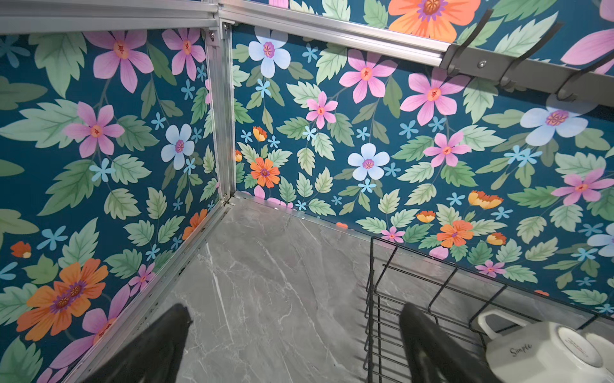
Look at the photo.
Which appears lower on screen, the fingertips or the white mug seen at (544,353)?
The white mug seen at (544,353) is lower in the 2D image.
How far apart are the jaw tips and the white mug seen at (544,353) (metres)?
0.418 m.
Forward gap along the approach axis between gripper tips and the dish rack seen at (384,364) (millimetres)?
About 136 mm along the axis.
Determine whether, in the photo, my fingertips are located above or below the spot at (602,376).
The fingertips appear above the spot at (602,376) in the photo.
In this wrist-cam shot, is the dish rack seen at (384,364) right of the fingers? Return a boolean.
True
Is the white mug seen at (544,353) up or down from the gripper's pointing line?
Go down.
